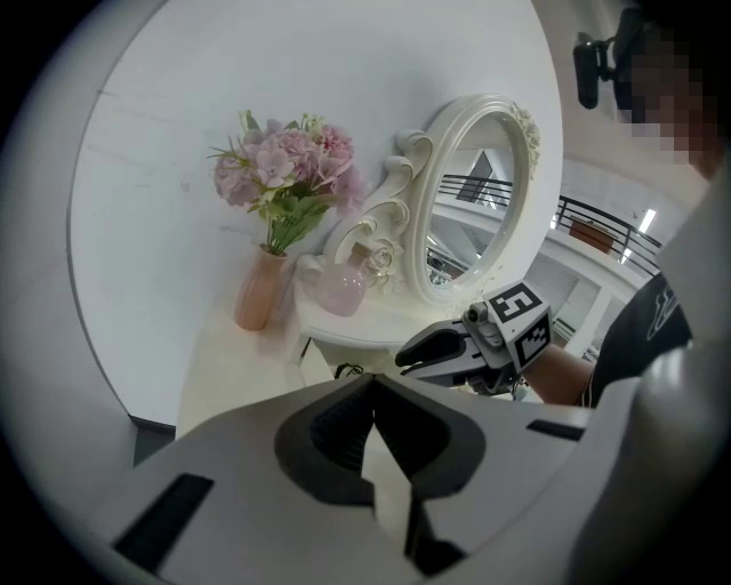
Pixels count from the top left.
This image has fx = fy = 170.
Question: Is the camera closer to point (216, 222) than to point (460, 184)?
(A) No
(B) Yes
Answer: B

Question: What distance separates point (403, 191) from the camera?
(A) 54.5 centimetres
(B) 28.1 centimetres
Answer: B

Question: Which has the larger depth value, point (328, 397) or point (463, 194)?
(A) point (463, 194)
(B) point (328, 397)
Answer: A

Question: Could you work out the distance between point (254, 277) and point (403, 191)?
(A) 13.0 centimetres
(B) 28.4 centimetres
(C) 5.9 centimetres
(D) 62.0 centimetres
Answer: B

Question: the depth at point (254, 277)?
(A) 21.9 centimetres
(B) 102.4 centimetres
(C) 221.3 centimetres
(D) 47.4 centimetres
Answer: A

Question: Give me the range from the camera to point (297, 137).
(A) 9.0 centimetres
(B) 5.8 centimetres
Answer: A

